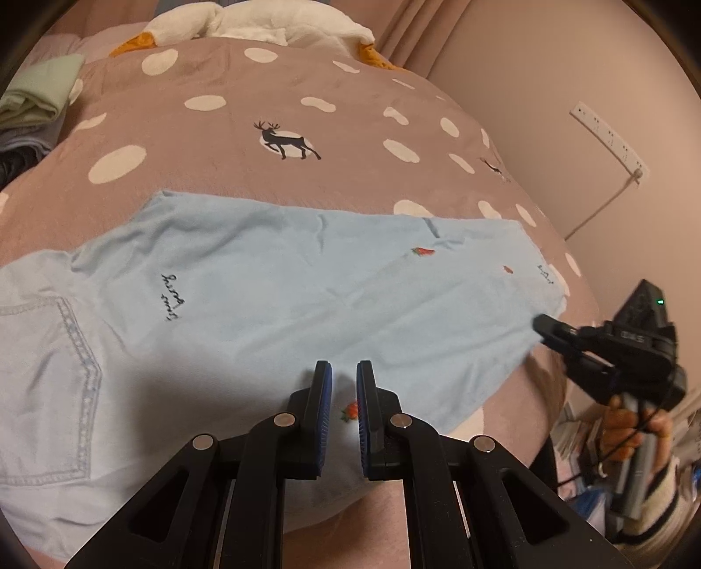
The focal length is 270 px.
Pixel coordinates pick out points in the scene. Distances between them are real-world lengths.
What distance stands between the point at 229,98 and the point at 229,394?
1.404ft

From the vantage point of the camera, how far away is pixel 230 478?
0.061m

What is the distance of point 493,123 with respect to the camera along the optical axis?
95.2 cm

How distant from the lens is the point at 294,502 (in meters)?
0.093

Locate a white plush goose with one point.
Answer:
(263, 21)

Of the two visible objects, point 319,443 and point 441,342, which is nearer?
point 319,443

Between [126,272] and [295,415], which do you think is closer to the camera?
[295,415]

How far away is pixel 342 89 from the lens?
0.425 m

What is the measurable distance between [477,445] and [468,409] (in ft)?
0.367

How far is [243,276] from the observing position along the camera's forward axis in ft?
0.503

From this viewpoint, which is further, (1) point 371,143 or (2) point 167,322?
(1) point 371,143

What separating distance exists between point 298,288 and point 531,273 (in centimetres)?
31.0

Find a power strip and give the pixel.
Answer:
(609, 138)

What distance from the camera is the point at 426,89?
596mm

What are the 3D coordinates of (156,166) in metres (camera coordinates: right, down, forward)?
(-0.182, -0.125, 0.182)

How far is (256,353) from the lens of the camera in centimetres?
13.2

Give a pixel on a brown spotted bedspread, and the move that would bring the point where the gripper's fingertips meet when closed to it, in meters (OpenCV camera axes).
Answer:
(210,143), offset (-0.150, -0.203, 0.097)

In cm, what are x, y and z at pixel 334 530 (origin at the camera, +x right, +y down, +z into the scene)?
(-0.8, 11.6, 9.8)

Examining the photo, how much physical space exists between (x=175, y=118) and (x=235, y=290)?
293 mm

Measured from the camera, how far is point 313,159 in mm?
274
